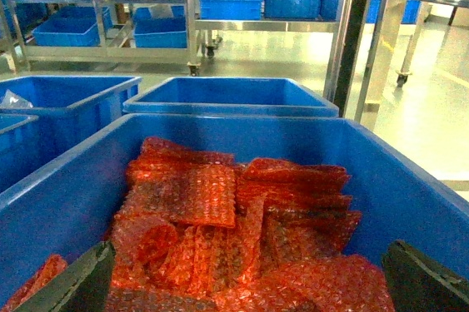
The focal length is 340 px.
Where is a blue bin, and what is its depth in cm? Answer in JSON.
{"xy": [213, 96], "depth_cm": 97.0}
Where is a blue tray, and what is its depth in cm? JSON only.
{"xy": [436, 215], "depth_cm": 26.9}
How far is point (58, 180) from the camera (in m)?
0.302
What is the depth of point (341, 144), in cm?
49.8
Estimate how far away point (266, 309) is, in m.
0.240
